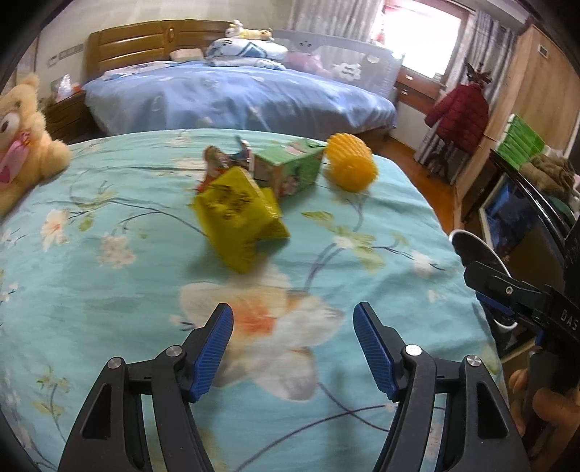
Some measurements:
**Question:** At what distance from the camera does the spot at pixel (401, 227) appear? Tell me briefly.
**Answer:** The spot at pixel (401, 227) is at a depth of 0.248 m.

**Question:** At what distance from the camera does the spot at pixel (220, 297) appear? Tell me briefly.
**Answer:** The spot at pixel (220, 297) is at a depth of 0.149 m.

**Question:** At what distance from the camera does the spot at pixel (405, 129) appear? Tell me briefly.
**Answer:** The spot at pixel (405, 129) is at a depth of 2.074 m.

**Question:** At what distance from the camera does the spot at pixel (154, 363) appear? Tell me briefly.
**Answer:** The spot at pixel (154, 363) is at a depth of 0.063 m.

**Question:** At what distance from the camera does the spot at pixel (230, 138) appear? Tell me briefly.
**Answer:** The spot at pixel (230, 138) is at a depth of 0.309 m.

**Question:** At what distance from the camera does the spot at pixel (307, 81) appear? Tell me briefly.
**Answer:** The spot at pixel (307, 81) is at a depth of 0.674 m.

